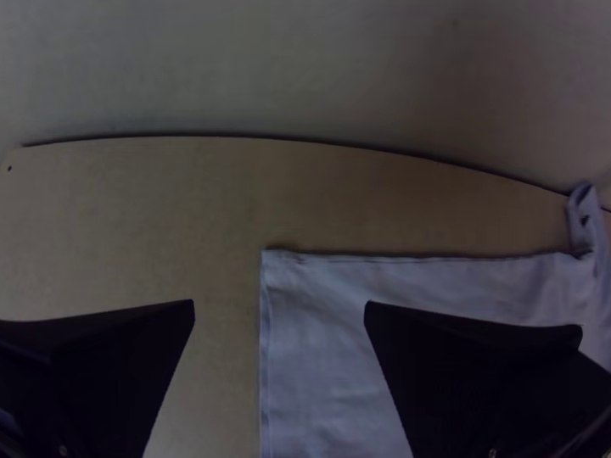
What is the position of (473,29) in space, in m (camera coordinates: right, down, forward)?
(0.124, -0.141, 0.146)

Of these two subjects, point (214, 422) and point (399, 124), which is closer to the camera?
point (214, 422)

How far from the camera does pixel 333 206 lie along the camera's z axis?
0.784ft

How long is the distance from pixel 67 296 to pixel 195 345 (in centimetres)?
11.7

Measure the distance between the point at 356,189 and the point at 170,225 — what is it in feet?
0.509

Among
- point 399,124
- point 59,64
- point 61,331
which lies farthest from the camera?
point 399,124

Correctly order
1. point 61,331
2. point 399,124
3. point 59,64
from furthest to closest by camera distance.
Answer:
point 399,124, point 59,64, point 61,331

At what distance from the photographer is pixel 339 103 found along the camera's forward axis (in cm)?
23.1

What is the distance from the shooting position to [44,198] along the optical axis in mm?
195

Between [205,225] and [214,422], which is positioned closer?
[214,422]

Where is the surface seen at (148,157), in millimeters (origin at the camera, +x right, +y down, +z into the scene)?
(-136, -64, 225)

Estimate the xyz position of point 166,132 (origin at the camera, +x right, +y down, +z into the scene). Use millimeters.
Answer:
(-133, -95, 251)

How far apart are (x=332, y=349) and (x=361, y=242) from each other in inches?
3.37

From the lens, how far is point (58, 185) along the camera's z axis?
0.660 feet

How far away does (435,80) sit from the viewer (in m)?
0.199

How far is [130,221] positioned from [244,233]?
0.311ft

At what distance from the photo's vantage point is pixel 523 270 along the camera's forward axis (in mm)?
263

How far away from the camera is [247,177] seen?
0.234 m

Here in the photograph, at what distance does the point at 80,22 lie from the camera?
120 mm

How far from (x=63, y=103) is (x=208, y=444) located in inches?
12.59

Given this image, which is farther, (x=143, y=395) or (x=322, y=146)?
(x=322, y=146)

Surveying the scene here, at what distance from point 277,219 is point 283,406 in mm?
142

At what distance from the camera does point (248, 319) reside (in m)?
0.197
